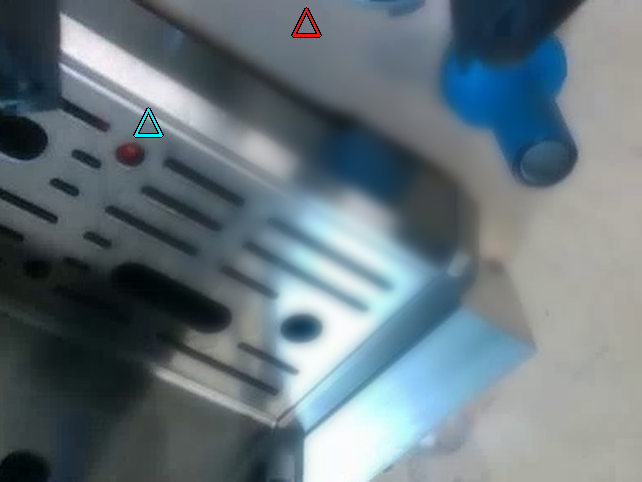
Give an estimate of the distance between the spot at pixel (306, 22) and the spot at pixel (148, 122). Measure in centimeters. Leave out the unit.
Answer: 8.4
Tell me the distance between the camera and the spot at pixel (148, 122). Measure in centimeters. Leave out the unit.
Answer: 36.4
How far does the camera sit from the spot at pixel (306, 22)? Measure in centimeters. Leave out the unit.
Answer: 40.8
